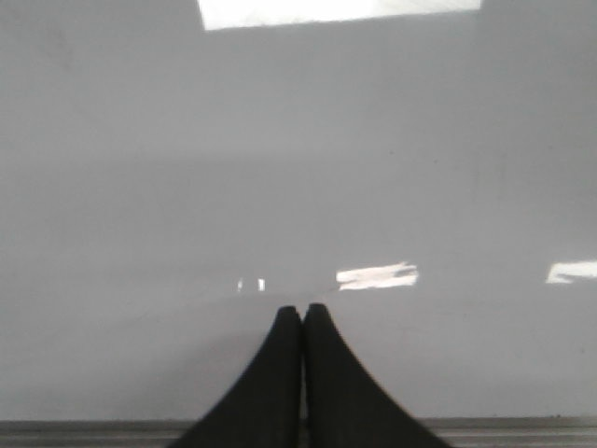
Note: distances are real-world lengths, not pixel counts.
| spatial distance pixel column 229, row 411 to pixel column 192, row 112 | 10.9 cm |
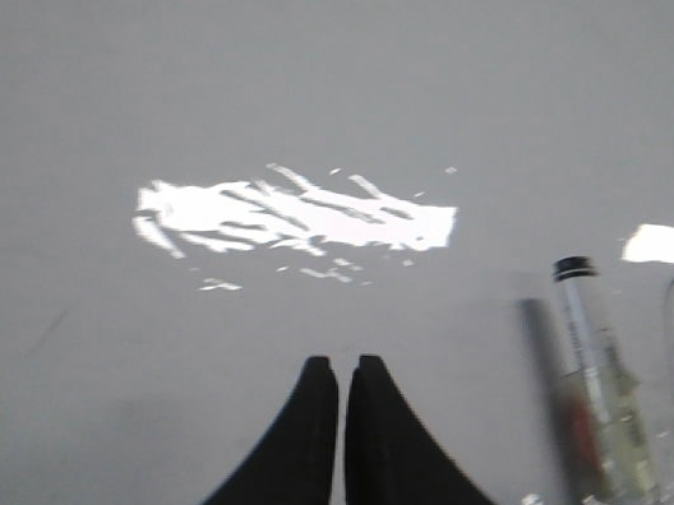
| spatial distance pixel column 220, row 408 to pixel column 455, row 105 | 17.3 cm |
